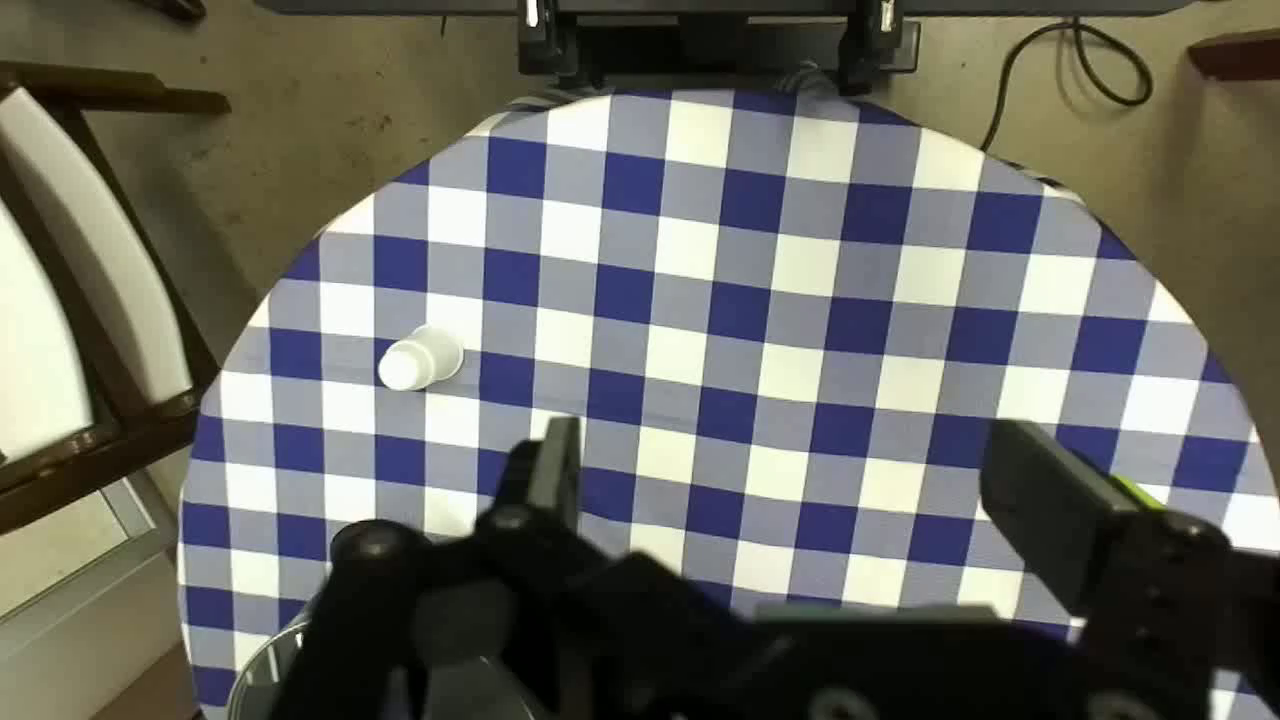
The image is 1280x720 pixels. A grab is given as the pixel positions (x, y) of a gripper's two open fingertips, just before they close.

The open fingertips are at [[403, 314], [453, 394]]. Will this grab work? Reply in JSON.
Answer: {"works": true}

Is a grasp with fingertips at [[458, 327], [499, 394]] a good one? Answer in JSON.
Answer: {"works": false, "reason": "misses"}

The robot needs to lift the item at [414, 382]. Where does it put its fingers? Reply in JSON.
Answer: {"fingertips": [[401, 325], [442, 392]]}

